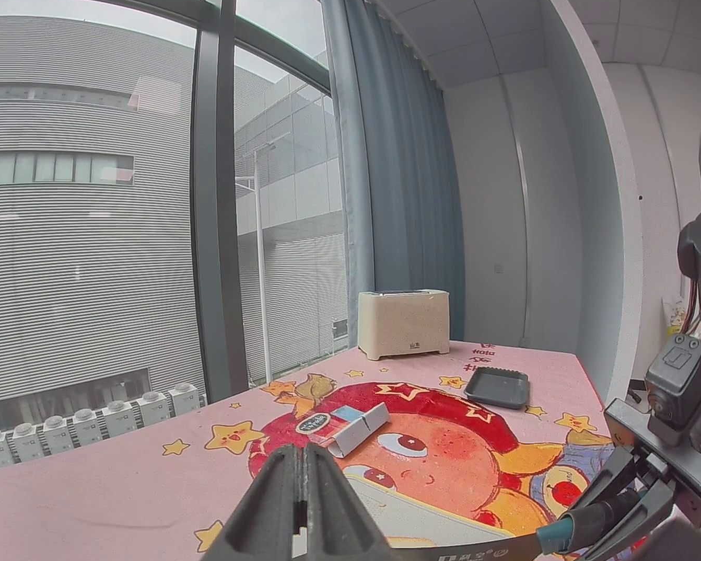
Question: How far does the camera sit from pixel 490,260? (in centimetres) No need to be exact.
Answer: 260 cm

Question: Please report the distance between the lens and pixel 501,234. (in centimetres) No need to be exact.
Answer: 254 cm

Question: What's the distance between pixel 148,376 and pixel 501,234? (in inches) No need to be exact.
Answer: 114 in

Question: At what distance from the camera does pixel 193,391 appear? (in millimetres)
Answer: 731 mm

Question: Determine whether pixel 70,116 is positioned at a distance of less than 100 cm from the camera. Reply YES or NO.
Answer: YES

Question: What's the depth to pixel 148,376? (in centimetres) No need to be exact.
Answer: 63 cm

